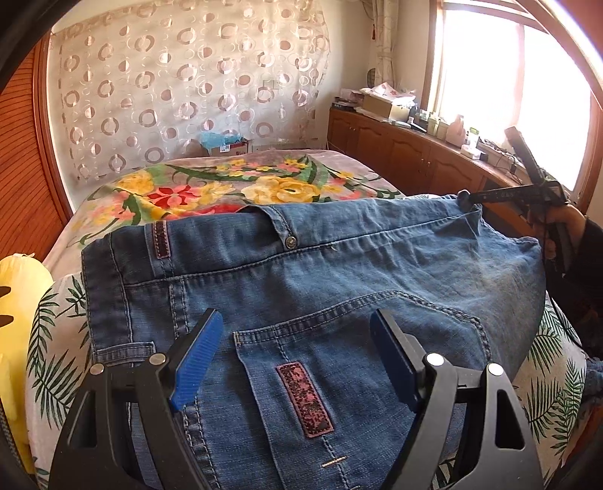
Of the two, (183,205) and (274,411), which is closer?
(274,411)

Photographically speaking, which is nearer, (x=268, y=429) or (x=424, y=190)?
(x=268, y=429)

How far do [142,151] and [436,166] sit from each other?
1977mm

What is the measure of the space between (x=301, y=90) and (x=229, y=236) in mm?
1887

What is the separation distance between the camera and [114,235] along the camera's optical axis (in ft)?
0.44

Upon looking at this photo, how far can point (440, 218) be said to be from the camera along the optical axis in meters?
0.26

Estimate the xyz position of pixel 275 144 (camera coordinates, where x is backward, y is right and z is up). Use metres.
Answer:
(-1.753, -0.165, 0.896)

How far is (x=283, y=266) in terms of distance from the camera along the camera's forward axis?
16.8 centimetres

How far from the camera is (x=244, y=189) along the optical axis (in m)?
0.86

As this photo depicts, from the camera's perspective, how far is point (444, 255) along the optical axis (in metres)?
0.21

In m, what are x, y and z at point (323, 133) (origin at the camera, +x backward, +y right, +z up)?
(-1.883, 0.251, 1.077)

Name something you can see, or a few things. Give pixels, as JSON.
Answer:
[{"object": "yellow plush", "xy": [19, 302]}]

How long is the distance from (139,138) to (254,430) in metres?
1.86

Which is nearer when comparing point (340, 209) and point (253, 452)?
point (253, 452)

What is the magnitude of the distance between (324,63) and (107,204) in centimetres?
185.5

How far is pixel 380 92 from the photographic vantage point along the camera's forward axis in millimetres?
1390

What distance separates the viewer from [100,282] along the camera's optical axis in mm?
122

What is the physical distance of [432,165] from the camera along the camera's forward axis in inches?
44.47
